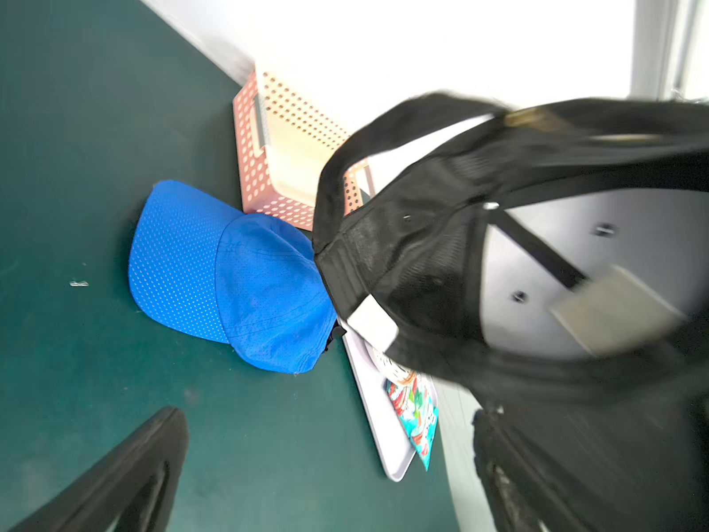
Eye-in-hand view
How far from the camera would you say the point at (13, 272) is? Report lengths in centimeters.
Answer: Looks like 21.0 centimeters.
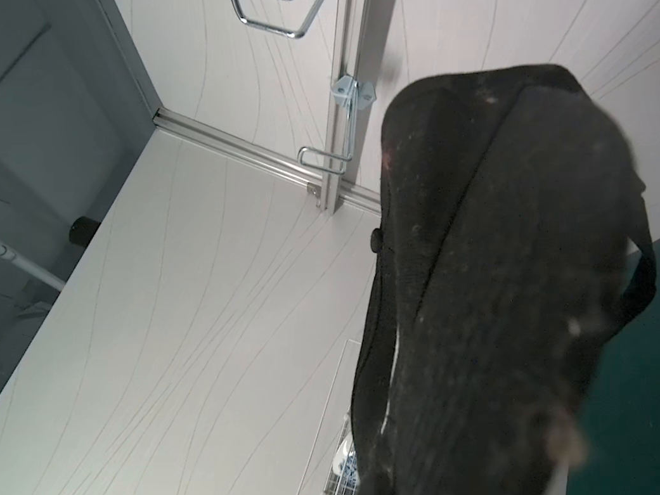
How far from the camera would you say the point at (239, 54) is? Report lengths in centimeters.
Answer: Looks like 67.5 centimeters.
